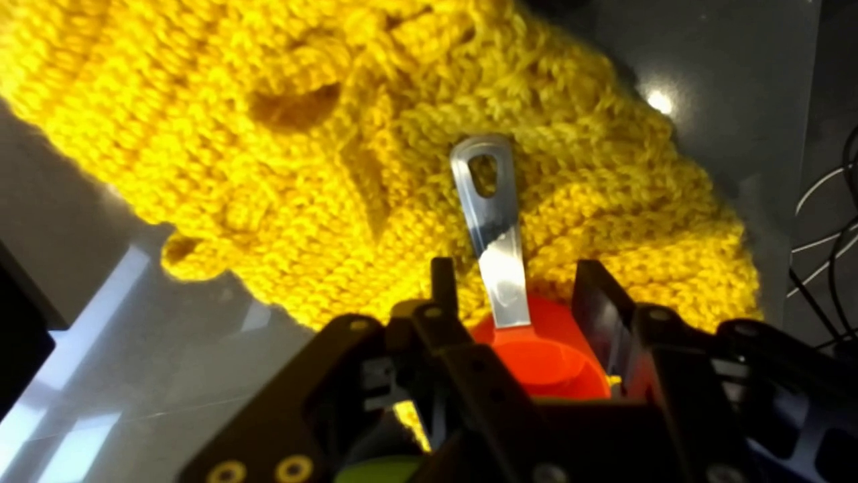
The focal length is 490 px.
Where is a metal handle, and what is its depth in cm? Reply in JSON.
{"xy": [490, 212], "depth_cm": 16.4}
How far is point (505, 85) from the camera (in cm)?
12.7
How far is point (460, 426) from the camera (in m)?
0.09
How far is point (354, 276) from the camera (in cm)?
19.7
